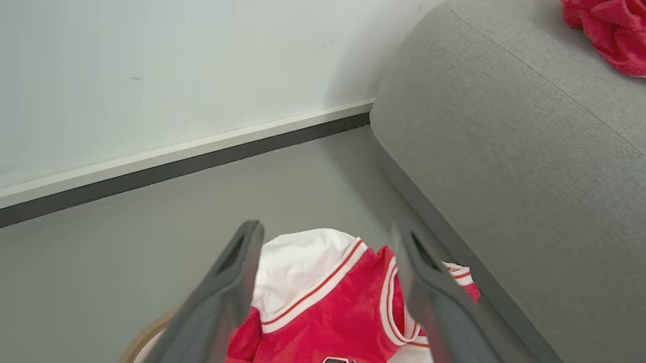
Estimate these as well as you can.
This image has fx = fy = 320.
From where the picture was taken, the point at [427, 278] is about 7.8 cm away.
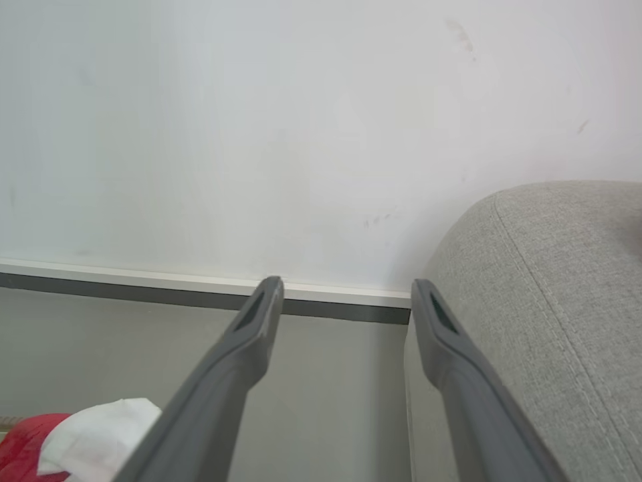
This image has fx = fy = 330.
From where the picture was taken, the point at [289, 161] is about 44.0 cm away.
